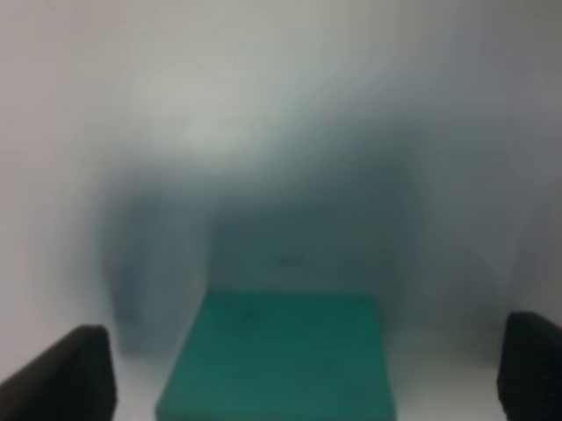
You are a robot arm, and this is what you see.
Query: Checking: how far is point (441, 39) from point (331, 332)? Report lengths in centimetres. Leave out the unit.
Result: 6.3
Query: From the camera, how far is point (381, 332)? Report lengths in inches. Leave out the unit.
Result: 5.0
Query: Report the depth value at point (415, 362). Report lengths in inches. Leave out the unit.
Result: 5.1
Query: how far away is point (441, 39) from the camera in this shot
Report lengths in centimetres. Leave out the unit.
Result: 10.6
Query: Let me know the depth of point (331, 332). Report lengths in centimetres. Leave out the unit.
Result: 11.0
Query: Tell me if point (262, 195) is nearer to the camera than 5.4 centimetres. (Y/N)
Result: N
